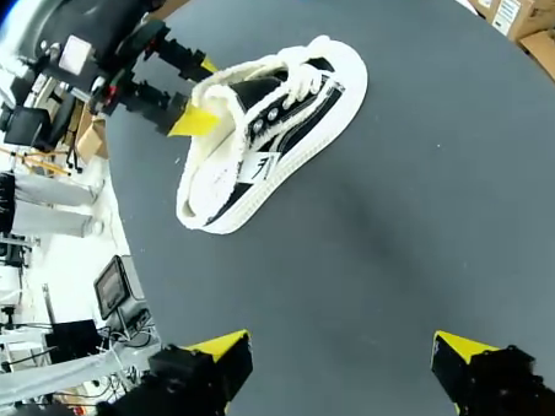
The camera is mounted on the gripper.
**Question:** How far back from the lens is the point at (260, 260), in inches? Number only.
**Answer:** 10.5

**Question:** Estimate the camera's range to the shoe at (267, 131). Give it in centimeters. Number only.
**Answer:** 21.7

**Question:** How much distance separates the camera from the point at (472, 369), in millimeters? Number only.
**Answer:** 49

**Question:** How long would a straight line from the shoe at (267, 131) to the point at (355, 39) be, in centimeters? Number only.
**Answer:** 22.1

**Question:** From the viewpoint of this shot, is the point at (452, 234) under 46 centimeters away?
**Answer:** Yes

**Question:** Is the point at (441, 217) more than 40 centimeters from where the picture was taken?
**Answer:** No

